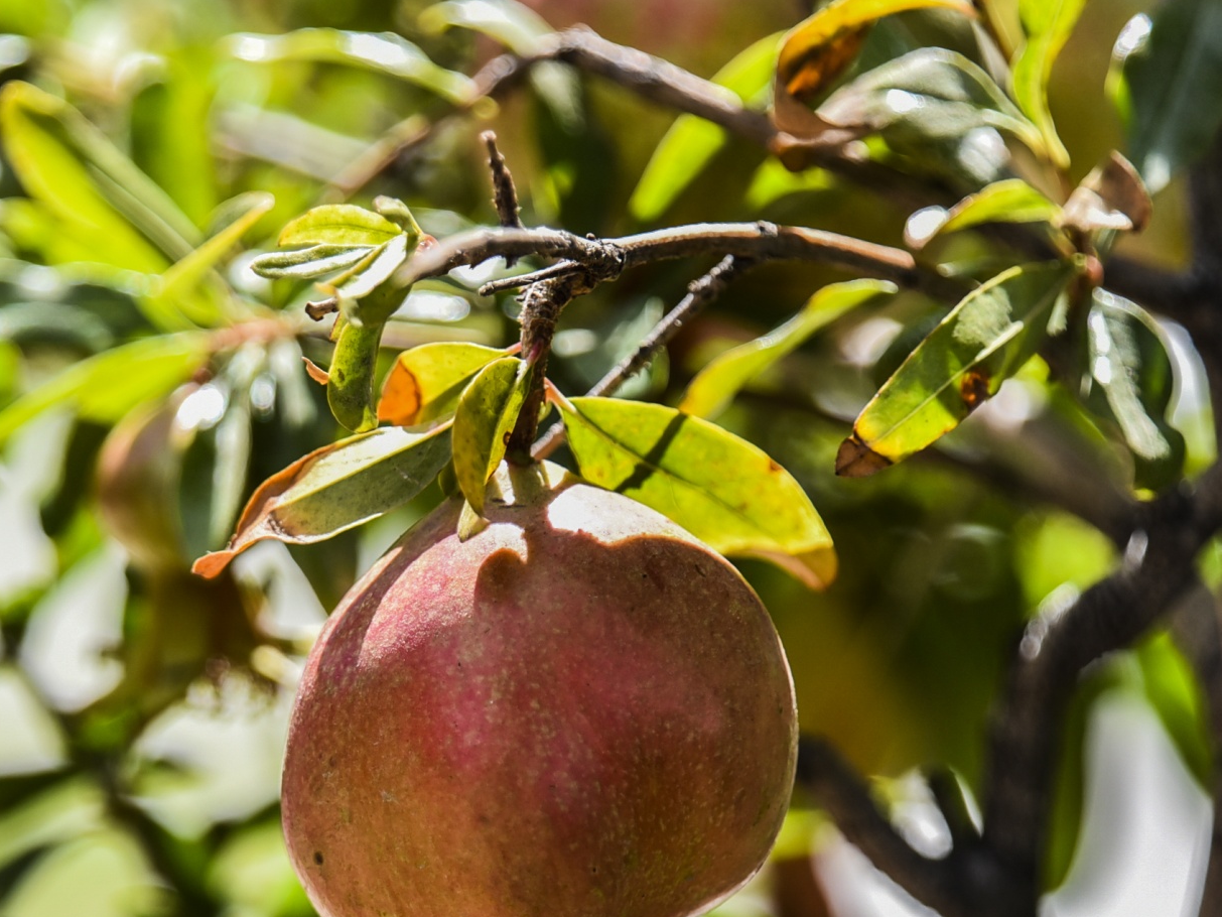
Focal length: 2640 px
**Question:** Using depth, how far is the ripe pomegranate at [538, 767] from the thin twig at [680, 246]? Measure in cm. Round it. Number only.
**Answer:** 8

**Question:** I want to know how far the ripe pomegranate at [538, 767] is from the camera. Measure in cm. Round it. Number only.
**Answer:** 37

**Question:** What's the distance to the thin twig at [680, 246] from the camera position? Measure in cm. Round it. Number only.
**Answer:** 40

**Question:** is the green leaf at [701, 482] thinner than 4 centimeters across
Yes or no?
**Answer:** yes

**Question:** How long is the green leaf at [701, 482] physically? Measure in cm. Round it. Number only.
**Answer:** 5

